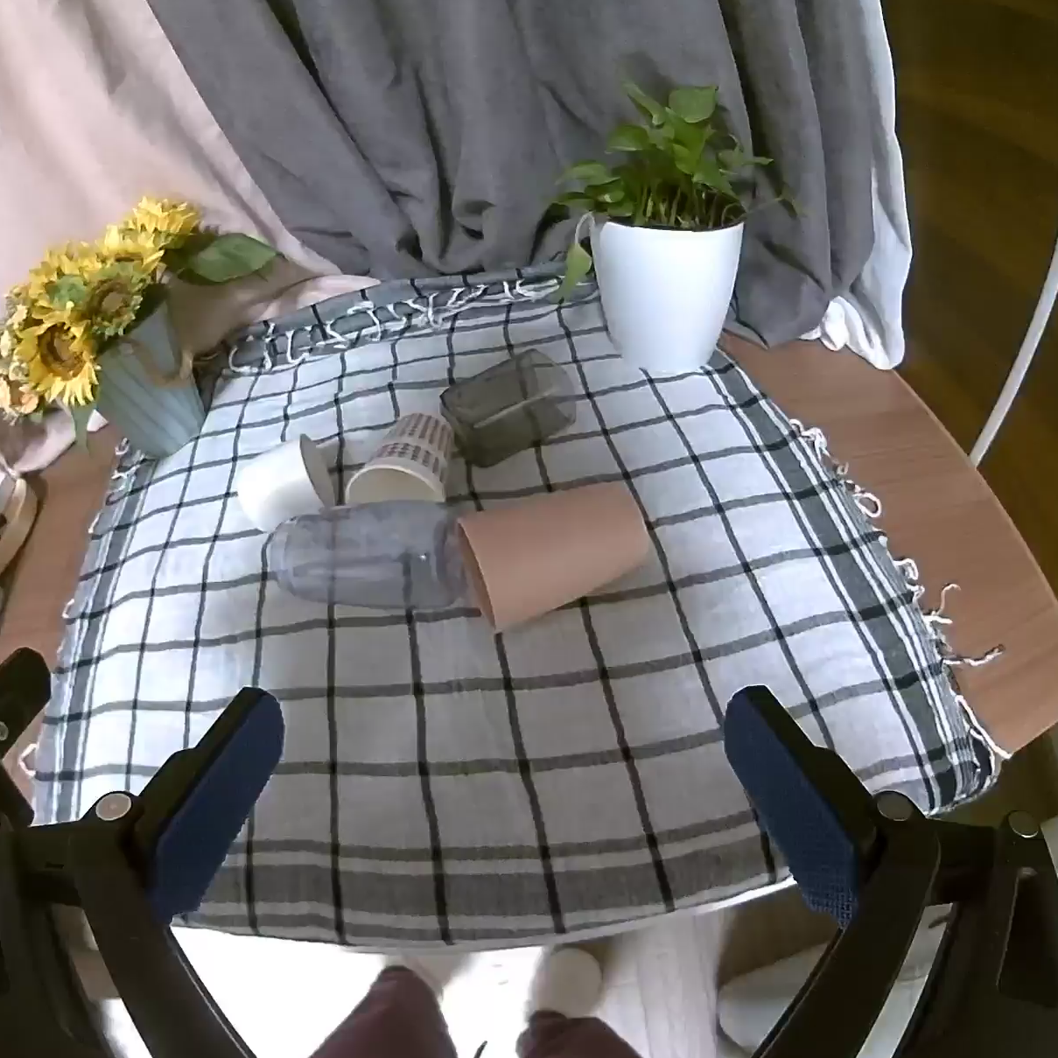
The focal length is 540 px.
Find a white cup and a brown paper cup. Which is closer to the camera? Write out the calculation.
White cup: at (276, 485), depth: about 38.4 cm
Brown paper cup: at (552, 553), depth: about 30.5 cm
Depths: 30.5 < 38.4
Closer to the camera: brown paper cup
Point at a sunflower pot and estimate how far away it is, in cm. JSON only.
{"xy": [145, 391], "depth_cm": 45.8}
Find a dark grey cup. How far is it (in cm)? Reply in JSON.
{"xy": [508, 404], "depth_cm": 40.5}
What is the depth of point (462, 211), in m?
0.505
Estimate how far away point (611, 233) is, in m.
0.382
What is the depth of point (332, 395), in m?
0.536
